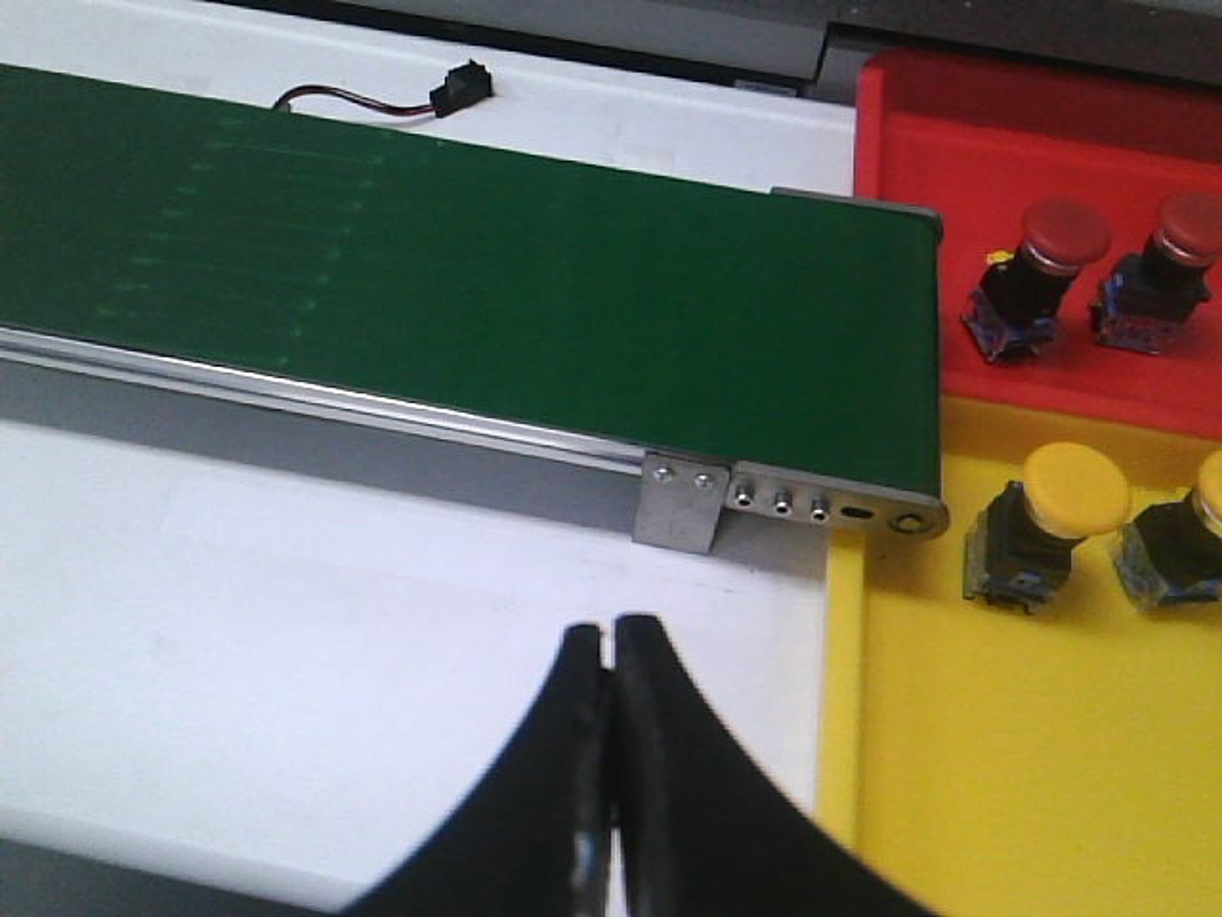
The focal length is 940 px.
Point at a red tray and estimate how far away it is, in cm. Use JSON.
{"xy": [974, 138], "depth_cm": 56.4}
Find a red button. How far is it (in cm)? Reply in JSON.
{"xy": [1062, 230], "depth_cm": 41.0}
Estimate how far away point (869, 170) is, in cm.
49.9
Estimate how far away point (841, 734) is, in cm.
33.7
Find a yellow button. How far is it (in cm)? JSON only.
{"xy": [1075, 486], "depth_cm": 33.7}
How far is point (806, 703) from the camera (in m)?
0.368
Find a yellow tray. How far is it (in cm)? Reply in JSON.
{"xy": [1020, 765], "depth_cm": 35.5}
